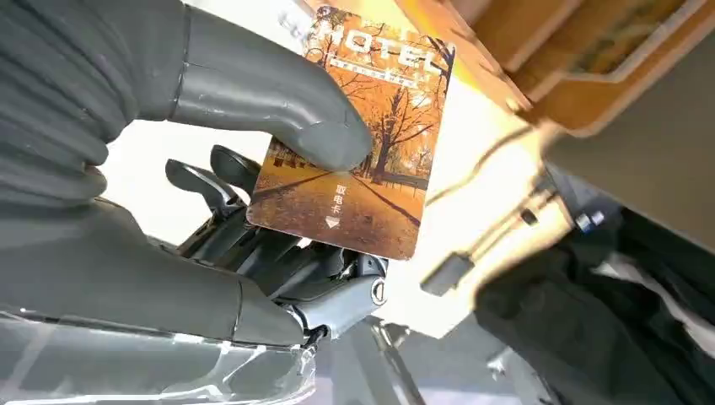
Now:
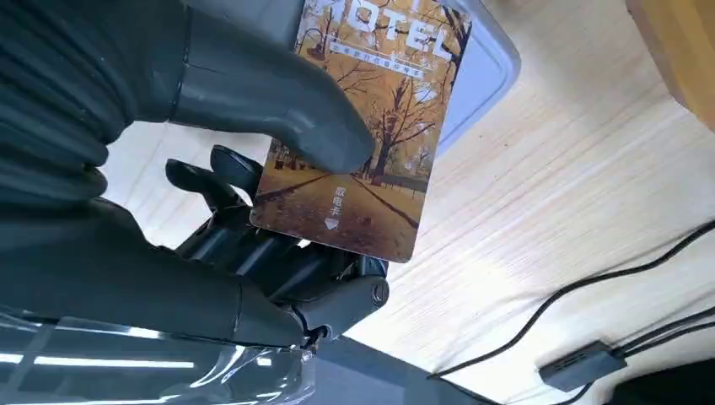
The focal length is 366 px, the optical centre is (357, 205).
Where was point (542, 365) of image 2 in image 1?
[424, 281]
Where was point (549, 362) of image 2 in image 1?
[427, 277]
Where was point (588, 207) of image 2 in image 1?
hidden
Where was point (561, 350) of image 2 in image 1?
[431, 263]
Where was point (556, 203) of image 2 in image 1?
hidden
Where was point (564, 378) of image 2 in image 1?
[436, 283]
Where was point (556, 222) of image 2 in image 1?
hidden
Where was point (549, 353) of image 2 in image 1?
[423, 266]
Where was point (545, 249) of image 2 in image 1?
hidden
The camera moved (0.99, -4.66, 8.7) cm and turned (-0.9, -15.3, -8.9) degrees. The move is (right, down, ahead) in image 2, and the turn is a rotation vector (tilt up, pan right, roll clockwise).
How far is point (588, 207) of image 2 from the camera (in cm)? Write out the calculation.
Match in image 1: hidden, so can't triangulate
Depth by eye ~ 21.5 cm
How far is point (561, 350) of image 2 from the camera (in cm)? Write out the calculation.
Match in image 1: (431, 263)
Lens distortion: small
With the camera's turn undone = (431, 263) rotated by (0.9, 15.3, 8.9) degrees = (530, 282)
Parallax in y = 282 - 350 = -68 px
Pixels from centre = 282 - 205 = 77 px
Depth = (focal length * move down - pixels from centre * move ahead) / parallax = (366 * (-4.66) - 77 * 8.7) / (-68) = (-1705.56 - 669.9) / (-68) = -2375.46 / (-68) = 34.9 cm
